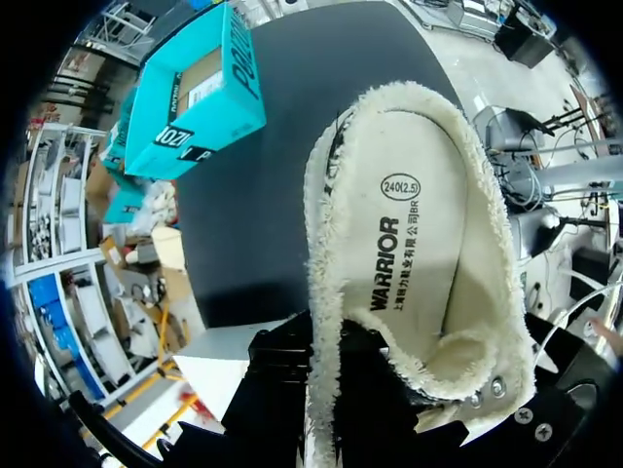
[request] Report the depth value at the white box at (223,360).
[reply] I'd estimate 270 millimetres.
[request] Report the depth value at the point at (269,236).
[reply] I'd estimate 380 millimetres.
[request] Report the depth value at the point at (264,227).
[reply] I'd estimate 380 millimetres.
[request] Report the depth value at the point at (169,378).
[reply] I'd estimate 1151 millimetres.
[request] Report the depth value at the point at (196,310).
[reply] I'd estimate 1389 millimetres.
[request] Report the depth value at the point at (174,245).
[reply] I'd estimate 1125 millimetres.
[request] Is distance camera to the point at (299,213) smaller than 170 millimetres? Write 1 for yes and 0 for no.
[reply] 0
[request] Find the distance between the point at (303,250) and the camera.
[reply] Roughly 368 millimetres.
